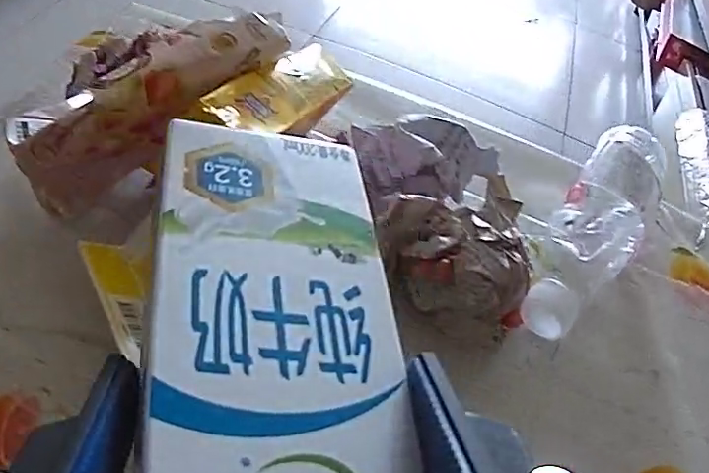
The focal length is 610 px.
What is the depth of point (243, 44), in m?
0.309
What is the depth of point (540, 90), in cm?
128.0
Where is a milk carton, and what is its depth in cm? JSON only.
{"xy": [278, 456], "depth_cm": 9.5}
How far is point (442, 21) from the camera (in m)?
1.431
